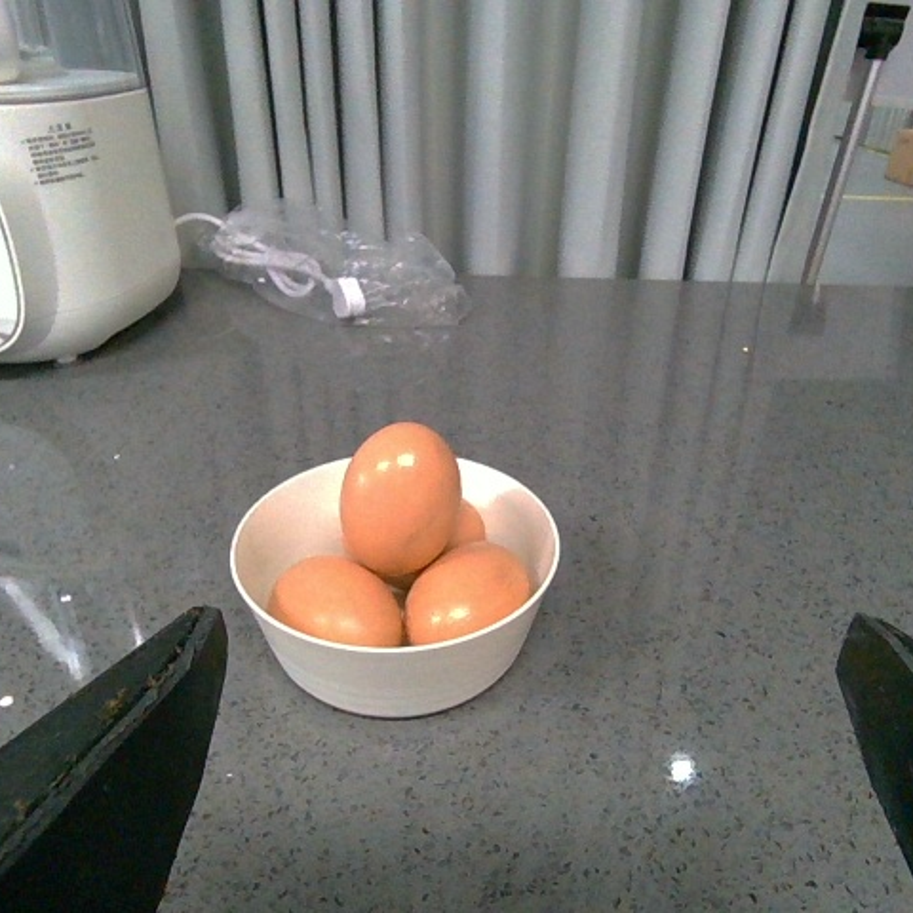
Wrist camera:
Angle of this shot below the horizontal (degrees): 30
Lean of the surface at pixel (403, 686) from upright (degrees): 16
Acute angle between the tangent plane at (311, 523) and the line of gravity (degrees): 23
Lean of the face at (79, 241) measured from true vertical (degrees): 1
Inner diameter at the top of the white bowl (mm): 111
